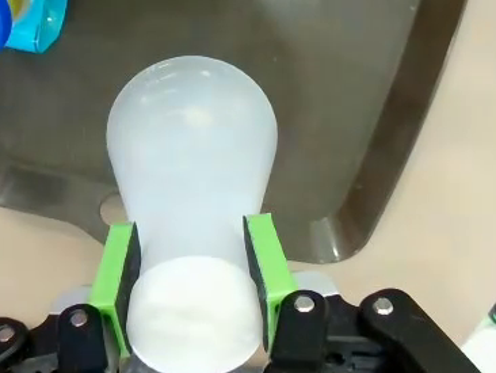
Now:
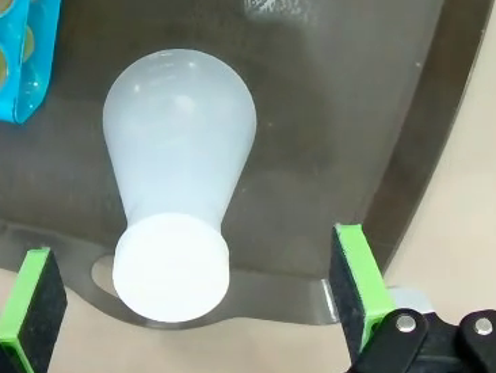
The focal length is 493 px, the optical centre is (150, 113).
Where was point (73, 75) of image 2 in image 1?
[87, 12]
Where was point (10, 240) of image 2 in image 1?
[19, 181]
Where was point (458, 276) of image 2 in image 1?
[452, 220]
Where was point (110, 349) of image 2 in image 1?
hidden
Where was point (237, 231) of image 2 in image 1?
hidden
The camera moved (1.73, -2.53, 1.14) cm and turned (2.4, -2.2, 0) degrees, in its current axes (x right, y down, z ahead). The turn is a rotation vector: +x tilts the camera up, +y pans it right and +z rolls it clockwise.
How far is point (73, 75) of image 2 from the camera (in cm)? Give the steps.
In image 1: (87, 12)
Lens distortion: small
Corrected for the turn = (87, 12) rotated by (-2.4, 2.2, 0) degrees = (107, 34)
Parallax in y = 34 - 75 = -41 px
Pixels from centre = 34 - 113 = -79 px
Depth = (focal length * move down - pixels from centre * move ahead) / parallax = (493 * (-2.53) - (-79) * 1.14) / (-41) = (-1247.29 - (-90.06)) / (-41) = -1157.23 / (-41) = 28.2 cm
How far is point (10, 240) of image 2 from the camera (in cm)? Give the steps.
In image 1: (19, 181)
Lens distortion: too large to triangulate
Depth by eye ≈ 31.3 cm
